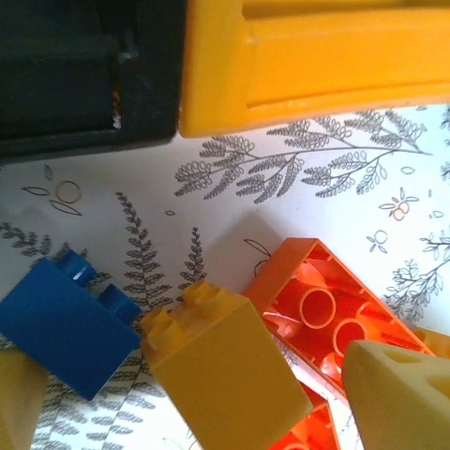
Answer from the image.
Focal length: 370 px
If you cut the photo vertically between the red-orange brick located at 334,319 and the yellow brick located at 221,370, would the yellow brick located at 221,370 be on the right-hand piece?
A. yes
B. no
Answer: B
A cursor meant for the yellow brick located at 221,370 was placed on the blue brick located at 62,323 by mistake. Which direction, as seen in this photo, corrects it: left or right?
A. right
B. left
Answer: A
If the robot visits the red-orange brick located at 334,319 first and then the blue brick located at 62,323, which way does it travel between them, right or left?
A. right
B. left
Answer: B
